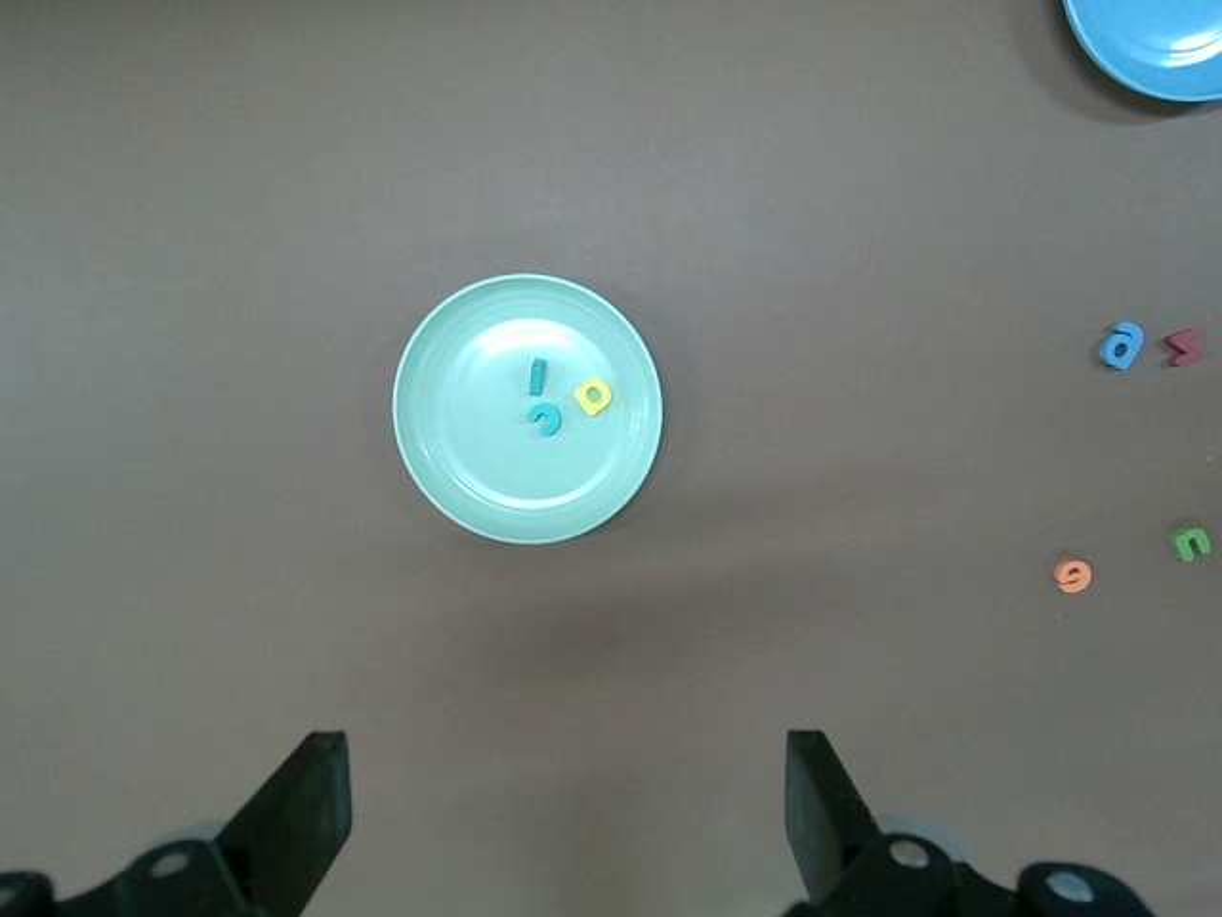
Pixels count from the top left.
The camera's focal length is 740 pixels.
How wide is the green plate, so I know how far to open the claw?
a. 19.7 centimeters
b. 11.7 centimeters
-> a. 19.7 centimeters
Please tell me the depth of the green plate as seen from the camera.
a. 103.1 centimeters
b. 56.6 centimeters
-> b. 56.6 centimeters
